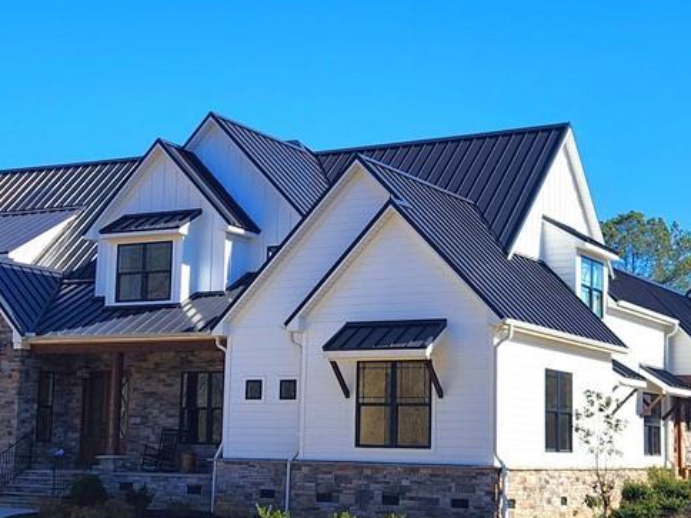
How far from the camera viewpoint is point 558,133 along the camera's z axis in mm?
27445

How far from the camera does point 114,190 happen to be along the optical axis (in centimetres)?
3267

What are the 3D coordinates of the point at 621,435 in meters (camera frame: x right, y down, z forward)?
(6.34, 4.06, 26.30)

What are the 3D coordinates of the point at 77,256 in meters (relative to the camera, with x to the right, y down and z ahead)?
(-7.15, -0.08, 30.50)

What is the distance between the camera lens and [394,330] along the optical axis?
70.0 feet

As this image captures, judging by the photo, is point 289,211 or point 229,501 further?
point 289,211

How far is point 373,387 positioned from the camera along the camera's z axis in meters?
21.8

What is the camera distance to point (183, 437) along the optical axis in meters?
26.3

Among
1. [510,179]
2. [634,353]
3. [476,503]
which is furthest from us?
[634,353]

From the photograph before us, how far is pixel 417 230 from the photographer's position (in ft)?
70.6

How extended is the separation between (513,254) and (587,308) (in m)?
2.55

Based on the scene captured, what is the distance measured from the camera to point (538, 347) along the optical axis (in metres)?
22.1

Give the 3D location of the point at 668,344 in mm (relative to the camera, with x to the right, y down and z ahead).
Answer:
(9728, 2578, 34476)

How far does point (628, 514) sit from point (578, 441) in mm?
1898

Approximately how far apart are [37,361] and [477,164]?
37.8 feet

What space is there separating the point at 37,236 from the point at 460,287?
14090mm

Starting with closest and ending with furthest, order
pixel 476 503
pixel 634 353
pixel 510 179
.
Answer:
pixel 476 503 < pixel 510 179 < pixel 634 353

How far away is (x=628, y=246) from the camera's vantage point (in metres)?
56.6

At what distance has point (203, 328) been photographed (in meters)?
24.9

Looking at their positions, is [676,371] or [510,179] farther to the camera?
[676,371]

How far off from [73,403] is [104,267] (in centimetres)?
337

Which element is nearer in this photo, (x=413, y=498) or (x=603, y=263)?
(x=413, y=498)

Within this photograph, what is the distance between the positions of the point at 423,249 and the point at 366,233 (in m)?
1.22
